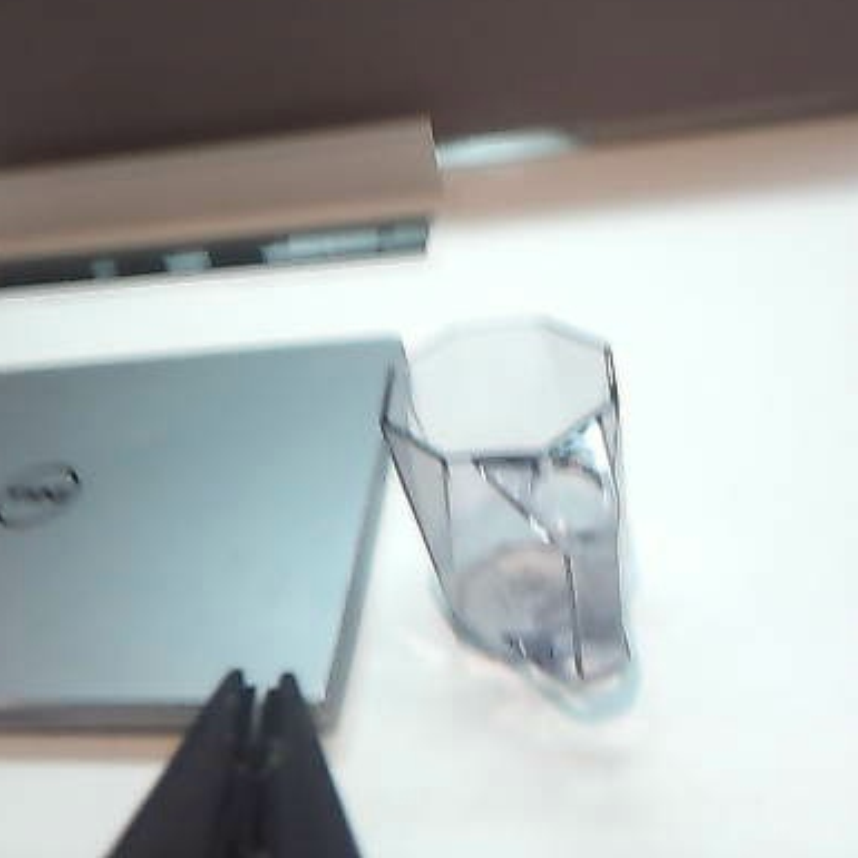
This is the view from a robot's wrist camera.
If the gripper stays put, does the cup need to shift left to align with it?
yes
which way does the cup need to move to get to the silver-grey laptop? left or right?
left
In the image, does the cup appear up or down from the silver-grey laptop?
up
